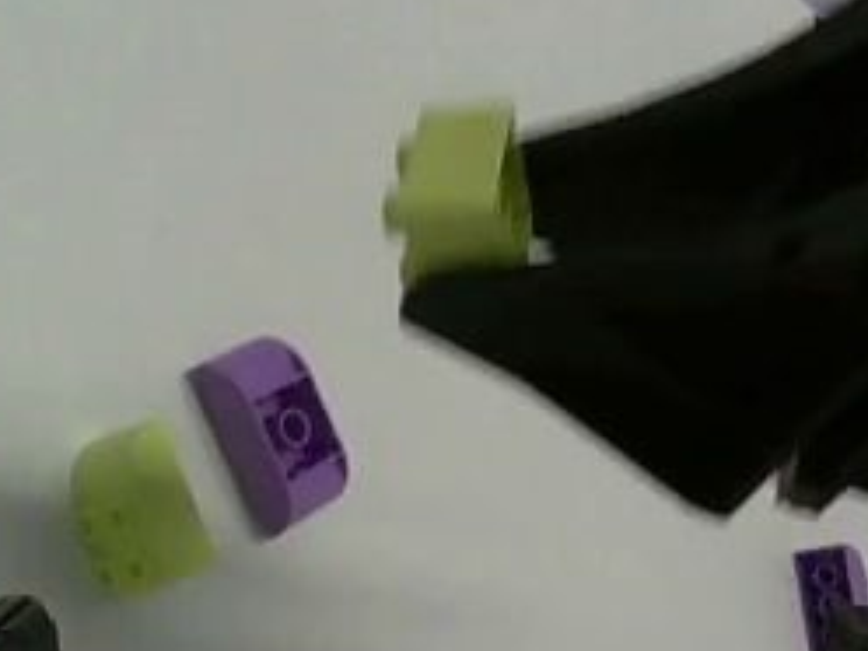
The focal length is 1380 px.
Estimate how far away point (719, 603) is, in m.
0.688
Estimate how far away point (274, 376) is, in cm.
46.2
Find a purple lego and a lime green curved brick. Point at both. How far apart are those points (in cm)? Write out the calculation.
Purple lego: pixel (257, 393), depth ≈ 45.4 cm
Lime green curved brick: pixel (141, 526), depth ≈ 40.4 cm
Offset in the image plane ≈ 4.9 cm
Depth offset = 45.4 − 40.4 = 5.0 cm
Straight-line distance = √(offset in the image plane² + depth offset²) = √(4.9² + 5.0²) = 7.0 cm
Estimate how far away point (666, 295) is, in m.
0.257
